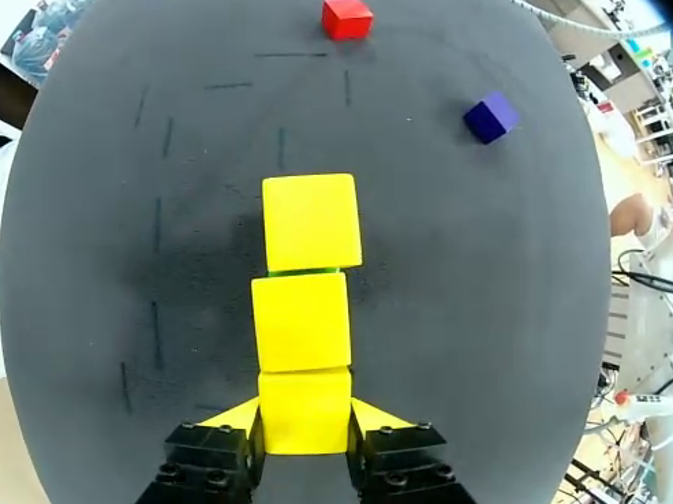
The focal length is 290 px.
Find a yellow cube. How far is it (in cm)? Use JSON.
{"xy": [311, 212], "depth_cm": 8.9}
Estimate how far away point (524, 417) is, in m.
0.191
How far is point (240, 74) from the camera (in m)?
0.170
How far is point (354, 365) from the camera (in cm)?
18.2
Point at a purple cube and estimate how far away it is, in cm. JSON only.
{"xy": [490, 119], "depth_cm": 15.3}
